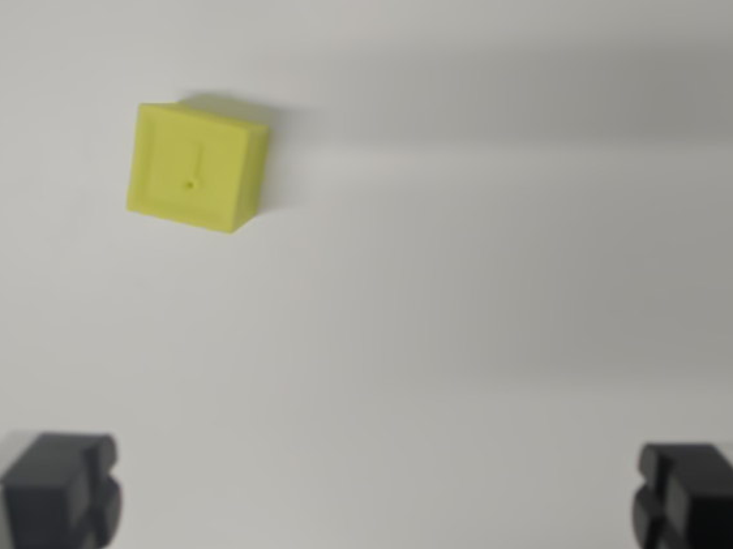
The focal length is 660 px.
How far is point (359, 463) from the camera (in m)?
0.43
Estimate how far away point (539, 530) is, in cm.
43.6
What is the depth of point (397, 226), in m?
0.39
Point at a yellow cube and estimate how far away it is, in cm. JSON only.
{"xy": [197, 162], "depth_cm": 33.4}
